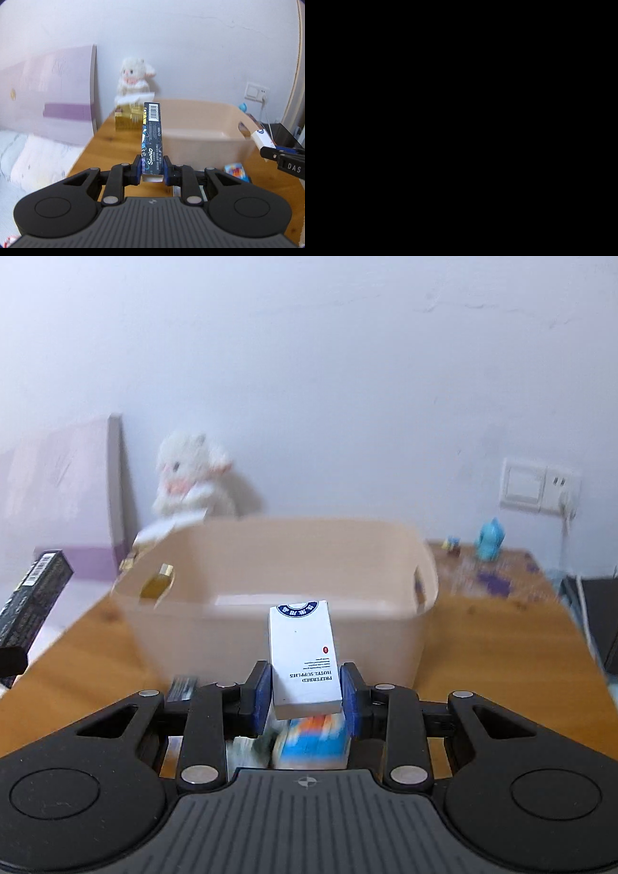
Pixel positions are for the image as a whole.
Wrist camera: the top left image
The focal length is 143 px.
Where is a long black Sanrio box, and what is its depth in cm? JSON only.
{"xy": [151, 137], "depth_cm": 16.1}
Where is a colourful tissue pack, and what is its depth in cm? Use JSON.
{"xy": [236, 171], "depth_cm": 28.4}
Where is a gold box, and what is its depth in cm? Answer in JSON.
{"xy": [128, 119], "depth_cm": 47.2}
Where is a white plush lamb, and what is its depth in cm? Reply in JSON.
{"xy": [134, 78], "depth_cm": 56.5}
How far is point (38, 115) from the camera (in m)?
0.704
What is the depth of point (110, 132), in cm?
48.0
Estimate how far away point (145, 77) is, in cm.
58.6
